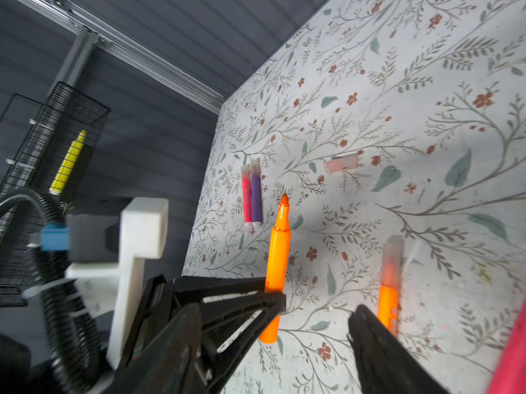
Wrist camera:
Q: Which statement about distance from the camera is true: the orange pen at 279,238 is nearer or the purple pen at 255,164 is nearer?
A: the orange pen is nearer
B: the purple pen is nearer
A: A
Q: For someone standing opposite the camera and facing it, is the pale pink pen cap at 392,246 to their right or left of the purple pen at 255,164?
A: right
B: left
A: B
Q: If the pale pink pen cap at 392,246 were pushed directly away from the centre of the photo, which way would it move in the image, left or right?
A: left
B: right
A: B
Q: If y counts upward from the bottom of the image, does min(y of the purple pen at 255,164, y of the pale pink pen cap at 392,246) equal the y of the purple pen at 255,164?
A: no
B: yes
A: A
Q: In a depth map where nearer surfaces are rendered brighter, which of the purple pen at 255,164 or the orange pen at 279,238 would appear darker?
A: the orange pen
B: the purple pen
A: B
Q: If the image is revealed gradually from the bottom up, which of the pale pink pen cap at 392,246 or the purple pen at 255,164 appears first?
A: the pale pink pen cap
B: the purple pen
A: A
